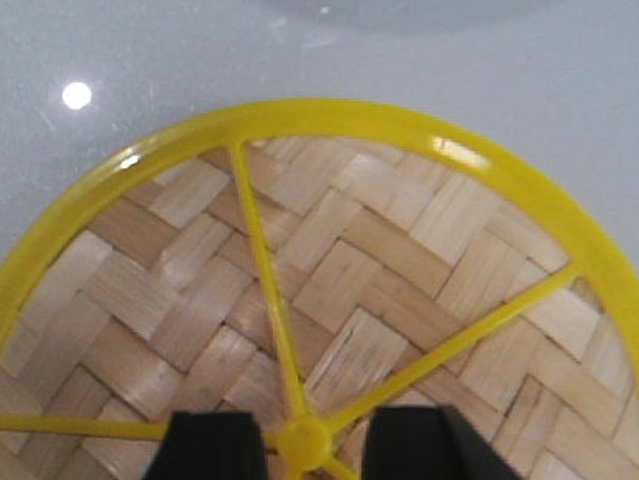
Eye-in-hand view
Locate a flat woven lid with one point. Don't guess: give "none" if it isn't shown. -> 432,261
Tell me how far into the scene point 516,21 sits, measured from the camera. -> ~0.277 m.
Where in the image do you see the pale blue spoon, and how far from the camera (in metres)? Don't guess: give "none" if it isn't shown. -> none
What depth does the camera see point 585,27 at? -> ~0.276 m.
